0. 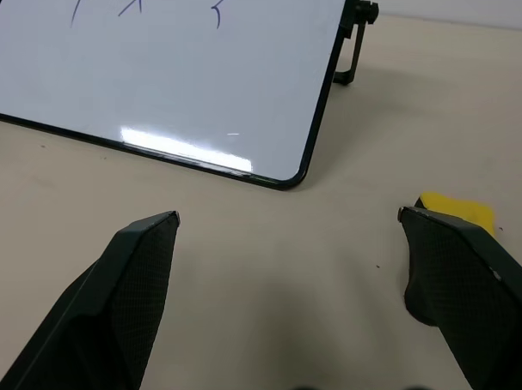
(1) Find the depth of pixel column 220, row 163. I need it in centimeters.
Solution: Approximately 21 cm.
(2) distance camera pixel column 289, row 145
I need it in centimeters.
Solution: Approximately 21 cm.
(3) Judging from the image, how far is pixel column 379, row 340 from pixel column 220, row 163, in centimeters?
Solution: Approximately 13 cm.
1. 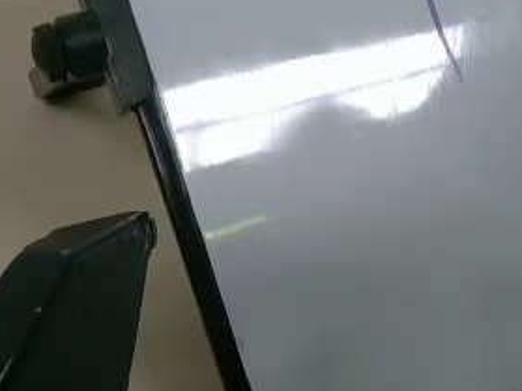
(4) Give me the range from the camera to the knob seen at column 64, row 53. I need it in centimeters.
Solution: Approximately 16 cm.
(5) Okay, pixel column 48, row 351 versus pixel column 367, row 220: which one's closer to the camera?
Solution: Pixel column 48, row 351.
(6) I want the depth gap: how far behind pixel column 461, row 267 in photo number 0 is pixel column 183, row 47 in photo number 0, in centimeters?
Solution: Approximately 16 cm.
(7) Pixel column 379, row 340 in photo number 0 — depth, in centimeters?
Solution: Approximately 15 cm.
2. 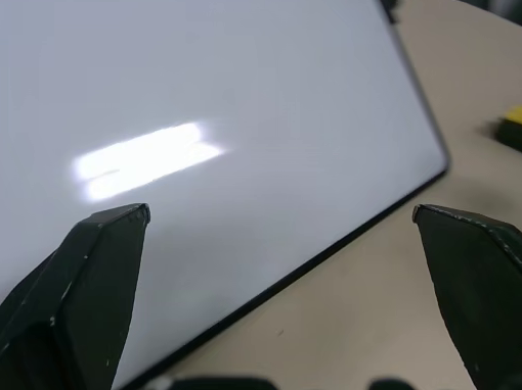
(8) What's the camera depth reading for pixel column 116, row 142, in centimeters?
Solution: Approximately 17 cm.
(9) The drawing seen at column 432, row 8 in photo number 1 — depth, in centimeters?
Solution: Approximately 18 cm.
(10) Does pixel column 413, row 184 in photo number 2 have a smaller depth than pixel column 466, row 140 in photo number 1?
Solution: No.
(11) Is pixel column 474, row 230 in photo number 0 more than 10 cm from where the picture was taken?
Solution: No.
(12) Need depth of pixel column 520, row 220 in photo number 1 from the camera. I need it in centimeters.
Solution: Approximately 18 cm.
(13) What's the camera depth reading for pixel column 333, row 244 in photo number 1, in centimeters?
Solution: Approximately 17 cm.
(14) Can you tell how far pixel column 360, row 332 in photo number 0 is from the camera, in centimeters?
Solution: Approximately 15 cm.
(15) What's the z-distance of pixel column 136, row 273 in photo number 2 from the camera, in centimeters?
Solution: Approximately 9 cm.
